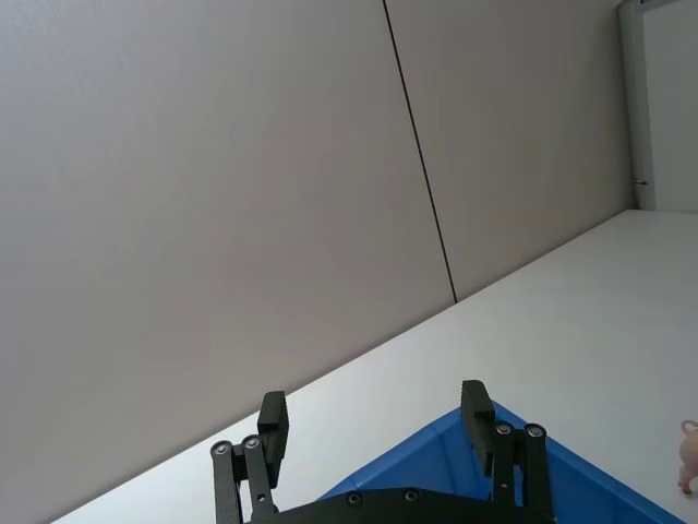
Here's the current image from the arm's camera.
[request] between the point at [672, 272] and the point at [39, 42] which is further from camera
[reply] the point at [672, 272]
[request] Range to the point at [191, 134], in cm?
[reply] 45.2 cm
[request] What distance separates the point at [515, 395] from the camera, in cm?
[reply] 44.0 cm
